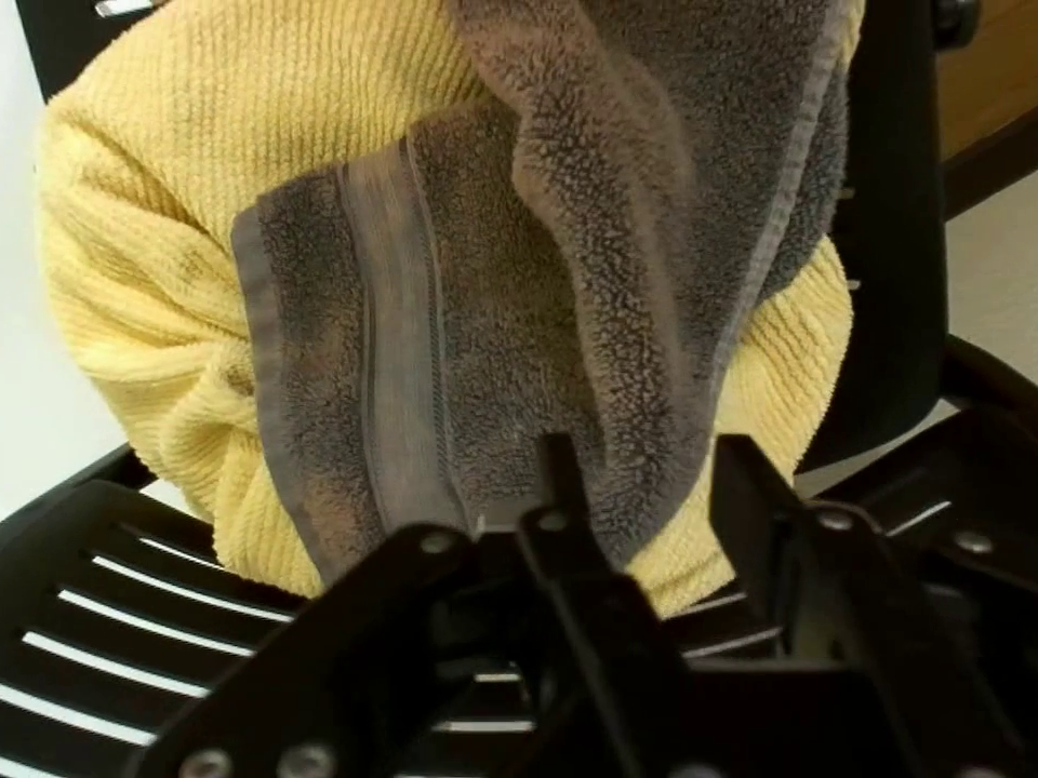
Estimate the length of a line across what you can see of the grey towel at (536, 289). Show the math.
Real size ≈ 22.7 cm
Opposite edges: (243, 289), (777, 289)
Size in the image = 777 - 243 = 534 px
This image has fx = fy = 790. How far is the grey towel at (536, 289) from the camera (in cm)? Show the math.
Distance from the camera = focal length * real size / size in the image = 790 * 22.7 / 534 = 33.6 cm
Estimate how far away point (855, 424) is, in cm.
44.3
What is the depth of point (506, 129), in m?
0.340
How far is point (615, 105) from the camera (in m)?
0.293
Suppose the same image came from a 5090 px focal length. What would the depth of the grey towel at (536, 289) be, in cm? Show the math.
Distance from the camera = focal length * real size / size in the image = 5090 * 22.7 / 534 = 216.4 cm
